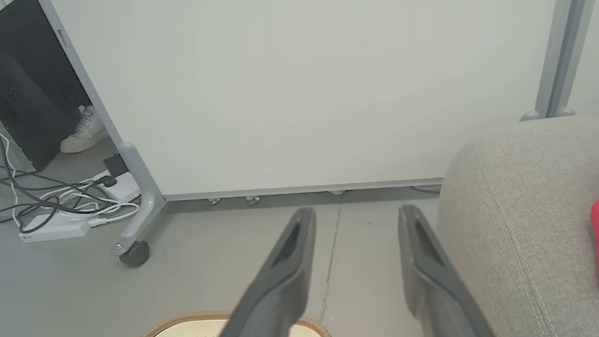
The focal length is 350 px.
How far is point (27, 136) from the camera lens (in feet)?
4.562

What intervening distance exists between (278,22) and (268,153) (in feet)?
0.991

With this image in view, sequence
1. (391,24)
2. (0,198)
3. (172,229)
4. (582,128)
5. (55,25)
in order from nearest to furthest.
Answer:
(582,128)
(391,24)
(55,25)
(172,229)
(0,198)

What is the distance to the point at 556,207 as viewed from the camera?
29.7 cm

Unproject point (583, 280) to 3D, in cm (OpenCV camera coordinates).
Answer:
(21.4, 8.6, 23.5)

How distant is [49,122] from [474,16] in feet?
5.143

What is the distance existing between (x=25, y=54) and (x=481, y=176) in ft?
5.154

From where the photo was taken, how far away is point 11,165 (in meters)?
1.313

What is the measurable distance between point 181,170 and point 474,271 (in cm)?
74.9

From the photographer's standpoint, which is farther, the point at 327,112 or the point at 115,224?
the point at 115,224

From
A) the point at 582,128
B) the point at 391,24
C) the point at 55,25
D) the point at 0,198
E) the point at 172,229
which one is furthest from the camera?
the point at 0,198

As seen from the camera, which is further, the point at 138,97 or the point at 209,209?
the point at 209,209

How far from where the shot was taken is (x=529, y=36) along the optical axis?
60.1 cm

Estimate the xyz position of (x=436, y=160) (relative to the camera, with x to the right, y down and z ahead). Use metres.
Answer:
(0.322, -0.017, 0.788)

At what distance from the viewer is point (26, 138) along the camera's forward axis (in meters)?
1.390

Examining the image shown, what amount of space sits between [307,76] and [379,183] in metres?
0.320

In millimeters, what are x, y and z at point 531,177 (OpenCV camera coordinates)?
(249, 11, 343)

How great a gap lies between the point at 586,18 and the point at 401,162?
18.33 inches

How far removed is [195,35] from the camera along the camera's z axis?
0.706 metres

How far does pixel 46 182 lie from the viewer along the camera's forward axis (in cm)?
133.8

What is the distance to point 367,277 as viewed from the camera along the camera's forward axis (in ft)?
2.272

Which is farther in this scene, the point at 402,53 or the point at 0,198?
the point at 0,198

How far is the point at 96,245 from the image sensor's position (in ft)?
3.195
